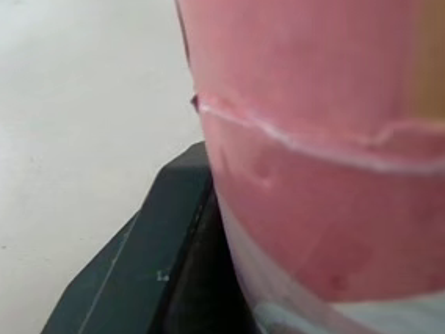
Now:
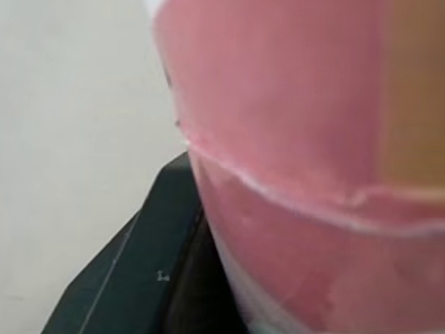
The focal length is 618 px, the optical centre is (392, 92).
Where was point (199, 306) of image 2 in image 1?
on the gripper
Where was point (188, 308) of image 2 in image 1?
on the gripper
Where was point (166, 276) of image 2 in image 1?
on the gripper
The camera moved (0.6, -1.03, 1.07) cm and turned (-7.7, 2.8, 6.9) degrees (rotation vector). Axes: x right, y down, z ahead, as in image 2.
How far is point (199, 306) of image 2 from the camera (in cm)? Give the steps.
Match in image 1: it moves with the camera, so can't triangulate
Depth ≈ 6.4 cm
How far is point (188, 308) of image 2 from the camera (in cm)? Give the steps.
Match in image 1: it moves with the camera, so can't triangulate
Depth ≈ 6.2 cm
